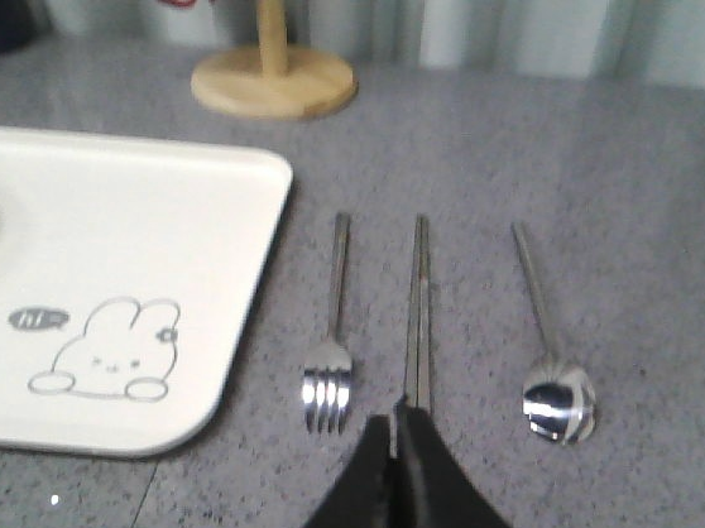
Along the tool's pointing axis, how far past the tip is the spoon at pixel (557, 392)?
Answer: Estimated 7.1 inches.
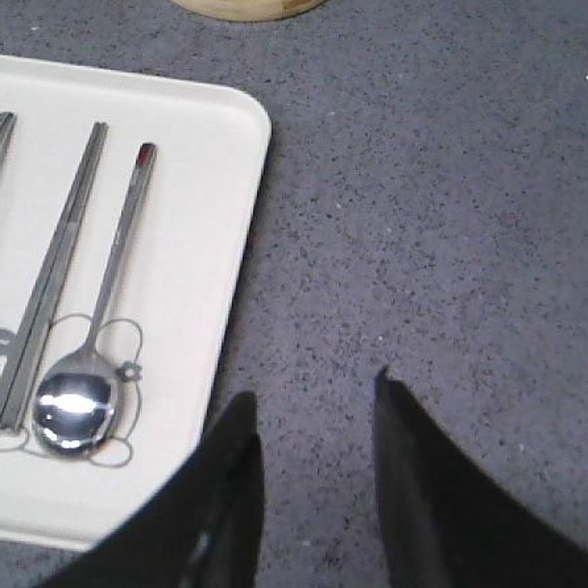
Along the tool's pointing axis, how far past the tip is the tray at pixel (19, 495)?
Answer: Estimated 4.8 inches.
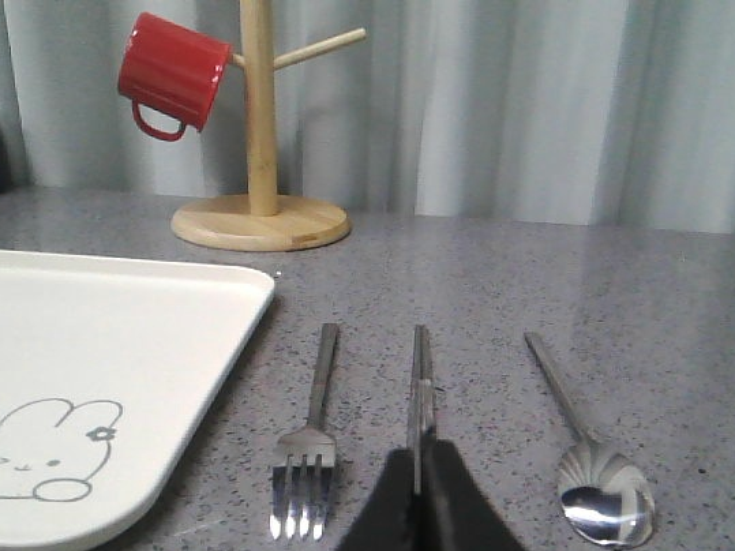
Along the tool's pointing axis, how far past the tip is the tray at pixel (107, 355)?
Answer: Estimated 8.8 inches.
